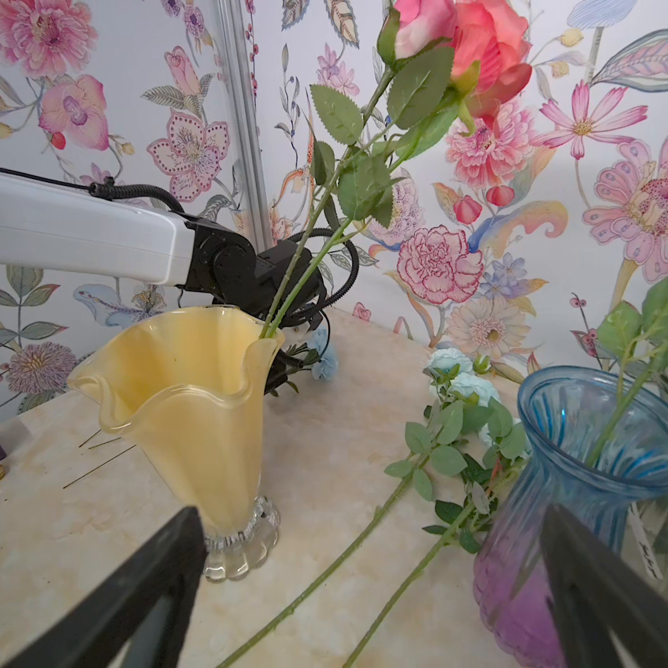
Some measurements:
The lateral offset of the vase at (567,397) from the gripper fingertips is 14.1 cm to the right.
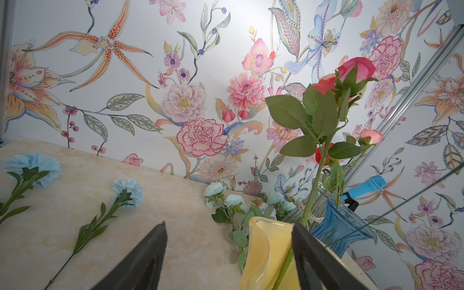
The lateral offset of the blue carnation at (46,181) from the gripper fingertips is 34.4 cm to the left.
